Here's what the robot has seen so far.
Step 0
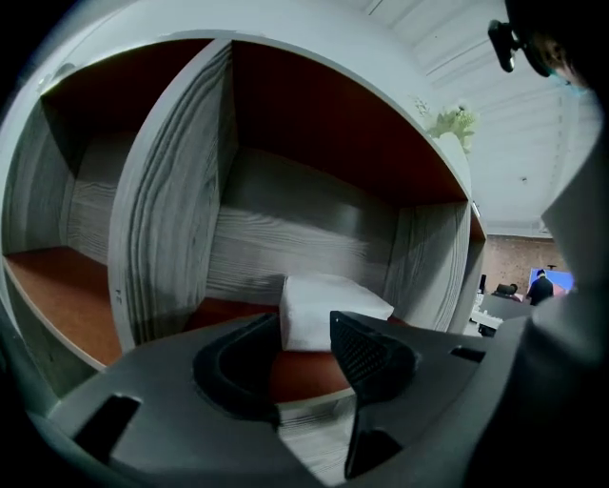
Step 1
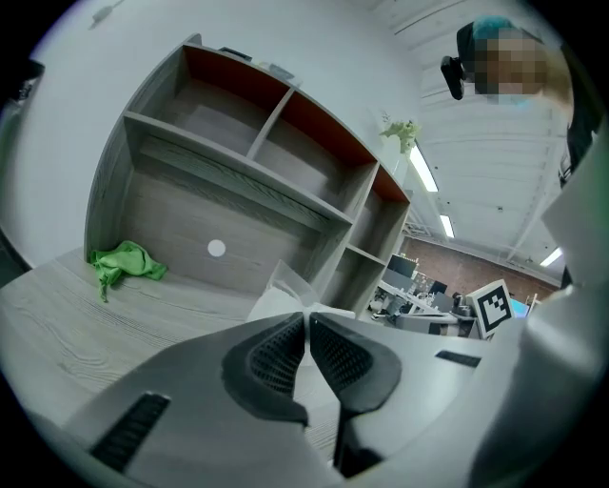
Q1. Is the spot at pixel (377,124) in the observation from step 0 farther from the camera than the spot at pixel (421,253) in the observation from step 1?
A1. No

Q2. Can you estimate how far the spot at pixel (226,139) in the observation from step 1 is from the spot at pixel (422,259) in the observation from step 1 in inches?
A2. 233.6 inches

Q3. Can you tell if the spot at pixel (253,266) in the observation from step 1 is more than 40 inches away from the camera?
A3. No

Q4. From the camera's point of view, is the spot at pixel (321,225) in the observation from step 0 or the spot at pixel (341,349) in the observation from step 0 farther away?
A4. The spot at pixel (321,225) in the observation from step 0

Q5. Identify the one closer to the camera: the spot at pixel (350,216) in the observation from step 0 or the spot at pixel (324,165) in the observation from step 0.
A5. The spot at pixel (324,165) in the observation from step 0

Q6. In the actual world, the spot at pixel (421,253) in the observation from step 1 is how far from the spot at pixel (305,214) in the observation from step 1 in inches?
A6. 225.1 inches

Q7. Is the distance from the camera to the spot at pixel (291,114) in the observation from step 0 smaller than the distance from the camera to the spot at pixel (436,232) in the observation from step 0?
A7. Yes

